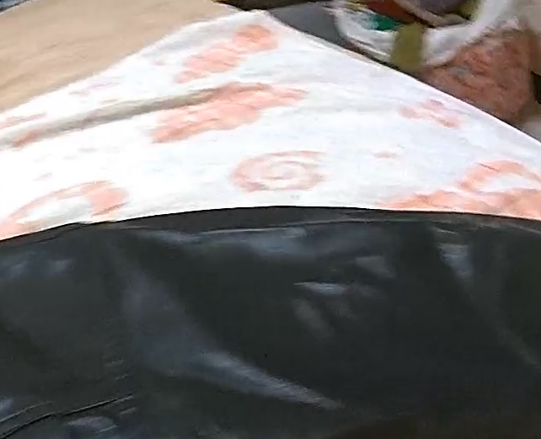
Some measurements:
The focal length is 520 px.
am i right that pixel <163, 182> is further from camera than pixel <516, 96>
no
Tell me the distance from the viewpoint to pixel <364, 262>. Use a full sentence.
From where the picture was taken, pixel <364, 262> is about 26.2 centimetres away.
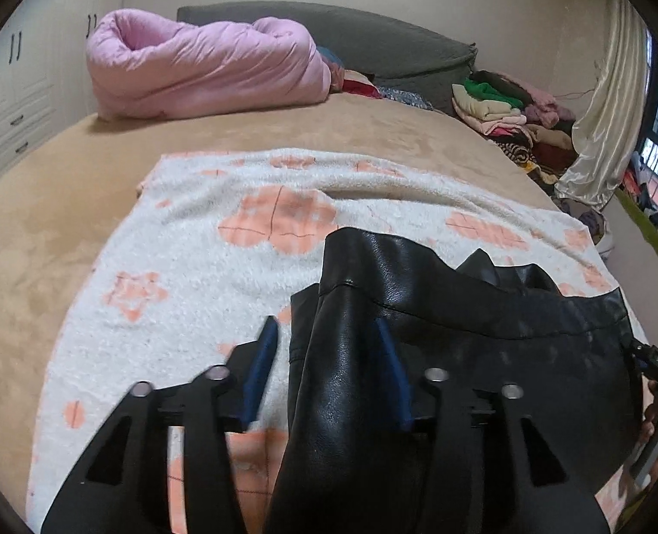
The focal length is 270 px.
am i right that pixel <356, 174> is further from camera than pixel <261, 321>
yes
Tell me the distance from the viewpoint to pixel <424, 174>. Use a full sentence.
From where the picture was taken, pixel <424, 174> is about 44.4 centimetres away.
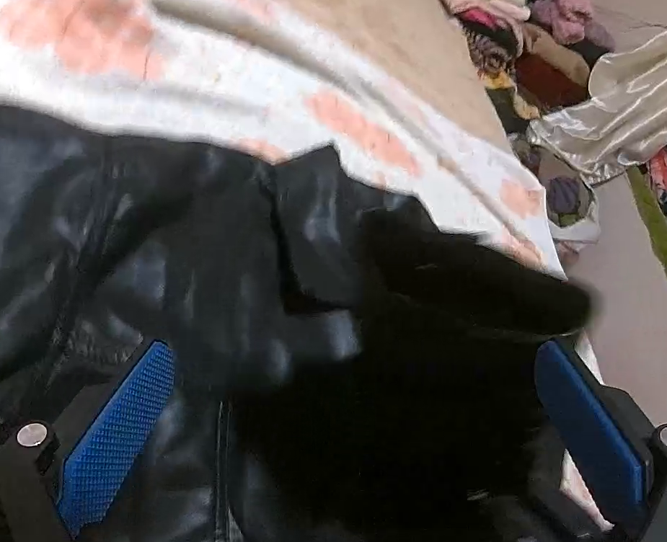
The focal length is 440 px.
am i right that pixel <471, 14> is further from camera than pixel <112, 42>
yes
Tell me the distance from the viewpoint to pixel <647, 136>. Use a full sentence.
From where the picture was taken, pixel <647, 136> is about 157.4 centimetres away.
